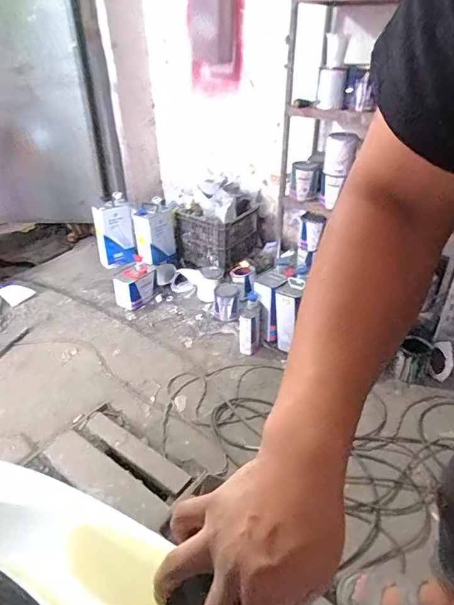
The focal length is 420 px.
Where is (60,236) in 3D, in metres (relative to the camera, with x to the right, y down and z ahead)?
(-0.942, -0.374, 2.349)

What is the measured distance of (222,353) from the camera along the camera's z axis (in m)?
1.583

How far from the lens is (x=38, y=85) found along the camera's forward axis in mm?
1678

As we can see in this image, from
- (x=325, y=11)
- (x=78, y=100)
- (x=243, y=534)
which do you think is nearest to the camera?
(x=243, y=534)

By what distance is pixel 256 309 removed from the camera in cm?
151.9

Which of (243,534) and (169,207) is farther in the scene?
(169,207)

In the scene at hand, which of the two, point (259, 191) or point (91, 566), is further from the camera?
point (259, 191)

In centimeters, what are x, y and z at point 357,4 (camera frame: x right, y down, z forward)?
(42.0, -96.0, 133.8)

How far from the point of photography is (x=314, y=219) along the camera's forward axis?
62.93 inches

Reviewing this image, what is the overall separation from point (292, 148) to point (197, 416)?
1.103 meters

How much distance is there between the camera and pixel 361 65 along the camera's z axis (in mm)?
1426

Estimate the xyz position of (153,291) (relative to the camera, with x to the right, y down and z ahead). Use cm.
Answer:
(-32.5, -4.9, 184.7)

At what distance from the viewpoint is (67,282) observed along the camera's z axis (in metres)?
2.026

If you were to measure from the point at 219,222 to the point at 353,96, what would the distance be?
2.547 feet

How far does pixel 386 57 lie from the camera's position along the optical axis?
28.9cm

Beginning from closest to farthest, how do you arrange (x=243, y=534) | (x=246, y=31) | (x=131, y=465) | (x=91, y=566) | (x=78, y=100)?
(x=243, y=534) < (x=91, y=566) < (x=131, y=465) < (x=246, y=31) < (x=78, y=100)

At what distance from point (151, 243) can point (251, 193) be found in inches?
22.94

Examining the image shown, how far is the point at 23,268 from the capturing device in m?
2.140

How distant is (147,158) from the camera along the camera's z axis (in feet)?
7.597

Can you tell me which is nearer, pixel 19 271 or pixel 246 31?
pixel 246 31

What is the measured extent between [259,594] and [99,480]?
3.215 ft

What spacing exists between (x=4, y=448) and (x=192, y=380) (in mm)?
602

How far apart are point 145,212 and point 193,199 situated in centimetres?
28.0
